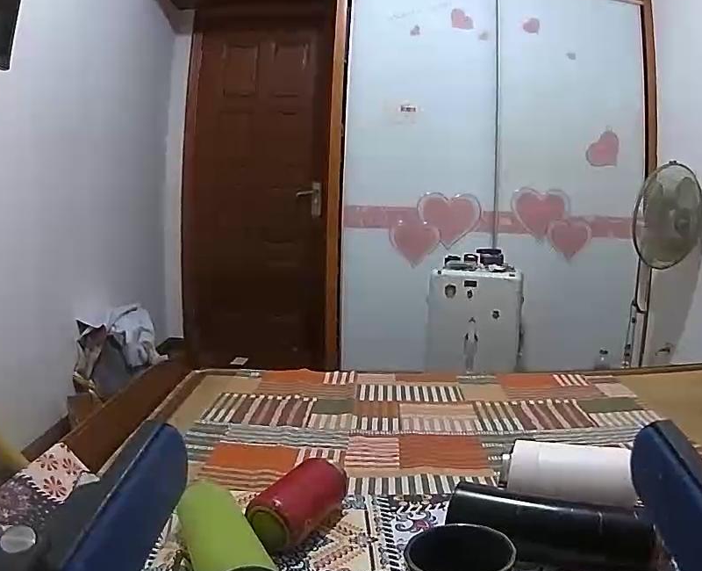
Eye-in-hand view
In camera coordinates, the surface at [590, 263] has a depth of 2381 mm.
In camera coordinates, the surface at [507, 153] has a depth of 2340 mm.
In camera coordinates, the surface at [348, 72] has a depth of 2328 mm.
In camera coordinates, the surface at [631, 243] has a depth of 2359 mm.
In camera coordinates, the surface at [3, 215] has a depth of 1446 mm.
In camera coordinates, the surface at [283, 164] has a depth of 2978 mm.
